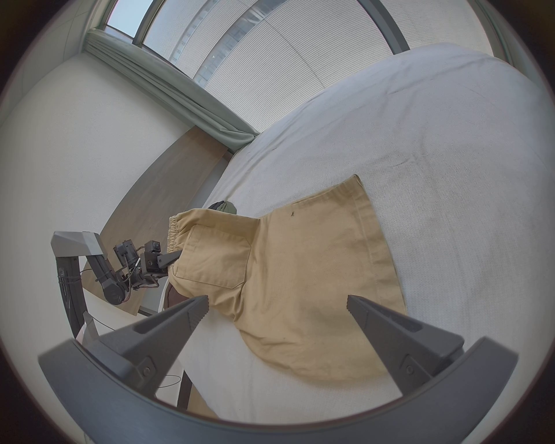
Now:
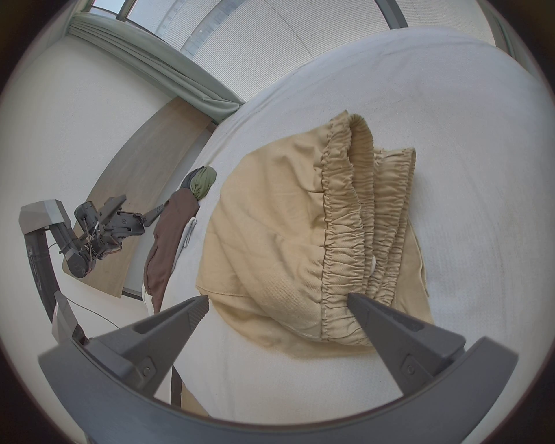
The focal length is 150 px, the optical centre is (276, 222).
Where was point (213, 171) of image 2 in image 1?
[233, 208]
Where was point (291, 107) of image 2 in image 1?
[305, 153]
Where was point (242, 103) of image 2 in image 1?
[256, 134]
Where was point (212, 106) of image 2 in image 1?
[228, 137]
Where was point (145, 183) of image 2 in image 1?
[166, 209]
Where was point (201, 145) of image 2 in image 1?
[218, 173]
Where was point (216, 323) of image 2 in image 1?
[243, 352]
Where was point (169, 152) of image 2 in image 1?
[188, 180]
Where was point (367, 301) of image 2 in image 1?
on the gripper
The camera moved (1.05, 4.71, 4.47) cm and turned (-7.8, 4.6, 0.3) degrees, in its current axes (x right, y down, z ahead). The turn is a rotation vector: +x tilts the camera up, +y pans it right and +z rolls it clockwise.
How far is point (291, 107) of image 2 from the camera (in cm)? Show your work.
In image 1: (305, 153)
Lens distortion: too large to triangulate
Depth by eye ≈ 32.8 cm
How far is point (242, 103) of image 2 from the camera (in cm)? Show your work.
In image 1: (256, 134)
Lens distortion: too large to triangulate
Depth by eye ≈ 98.8 cm
